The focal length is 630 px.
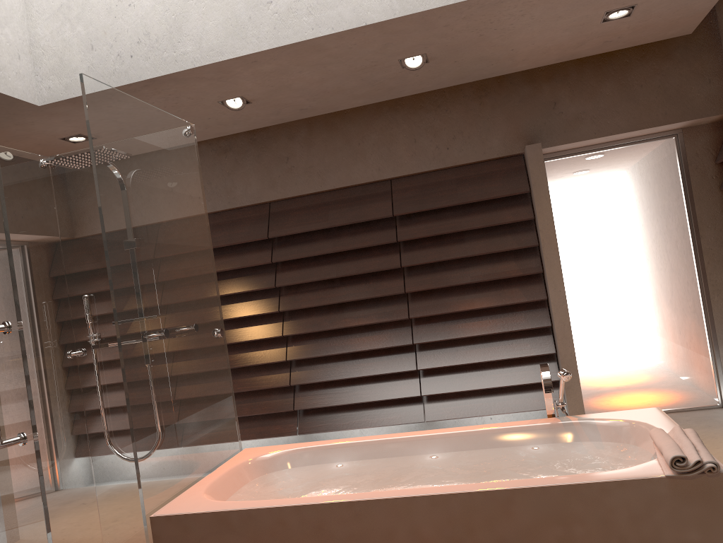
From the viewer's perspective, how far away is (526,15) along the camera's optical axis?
3277mm

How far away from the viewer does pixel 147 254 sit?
264 cm

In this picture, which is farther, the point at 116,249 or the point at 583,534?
the point at 116,249

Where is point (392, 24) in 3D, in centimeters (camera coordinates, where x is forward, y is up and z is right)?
(312, 123, 15)

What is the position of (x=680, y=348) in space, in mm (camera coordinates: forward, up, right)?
(4497, -550, 2294)

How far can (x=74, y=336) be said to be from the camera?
3425 mm

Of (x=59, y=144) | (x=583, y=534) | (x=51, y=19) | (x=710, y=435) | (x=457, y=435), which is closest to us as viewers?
(x=583, y=534)

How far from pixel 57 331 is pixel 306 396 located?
6.53 ft

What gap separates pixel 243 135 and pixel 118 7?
162cm

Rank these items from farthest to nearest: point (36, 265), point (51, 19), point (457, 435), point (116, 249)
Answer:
point (51, 19) > point (36, 265) > point (457, 435) > point (116, 249)

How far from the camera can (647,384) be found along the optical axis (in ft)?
14.9

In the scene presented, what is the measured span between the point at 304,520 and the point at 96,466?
5.65 feet

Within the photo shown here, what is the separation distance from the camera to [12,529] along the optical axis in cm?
216

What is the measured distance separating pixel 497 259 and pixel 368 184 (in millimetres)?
1125

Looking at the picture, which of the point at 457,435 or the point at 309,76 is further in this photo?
the point at 309,76

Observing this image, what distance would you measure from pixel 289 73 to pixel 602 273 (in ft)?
8.77

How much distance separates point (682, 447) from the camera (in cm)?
207

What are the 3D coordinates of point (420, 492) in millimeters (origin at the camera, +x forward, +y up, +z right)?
(2152, -758, 203)

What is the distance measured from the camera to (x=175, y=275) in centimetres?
284

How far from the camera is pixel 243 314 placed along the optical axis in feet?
15.9

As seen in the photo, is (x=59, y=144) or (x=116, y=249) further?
(x=59, y=144)

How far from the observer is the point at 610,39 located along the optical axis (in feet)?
12.7

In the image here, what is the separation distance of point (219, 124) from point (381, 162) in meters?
1.20
